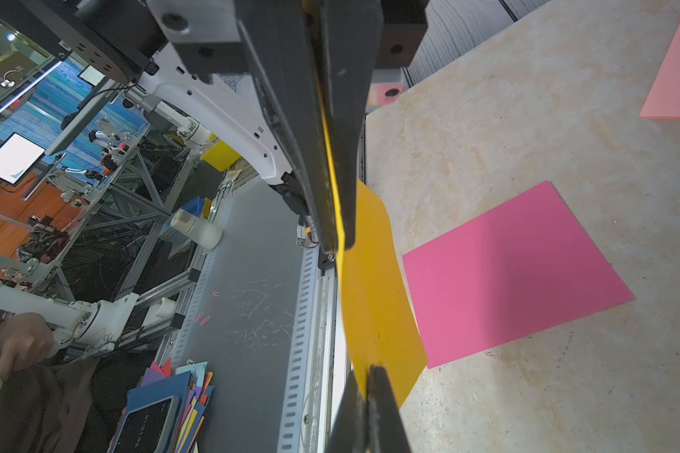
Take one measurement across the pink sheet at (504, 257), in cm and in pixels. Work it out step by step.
Real size ≈ 14.1 cm
Opposite edges: (488, 211), (531, 333)
Apparent size = √((531 - 488)² + (333 - 211)²) = 129 px
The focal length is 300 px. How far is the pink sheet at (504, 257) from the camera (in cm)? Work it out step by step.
Depth = focal length · real size / apparent size = 300 · 14.1 / 129 = 32.8 cm
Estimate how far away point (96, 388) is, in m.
0.695
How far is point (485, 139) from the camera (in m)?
0.449
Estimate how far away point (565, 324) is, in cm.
28.3
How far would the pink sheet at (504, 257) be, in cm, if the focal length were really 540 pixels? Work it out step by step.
Depth = focal length · real size / apparent size = 540 · 14.1 / 129 = 59.0 cm
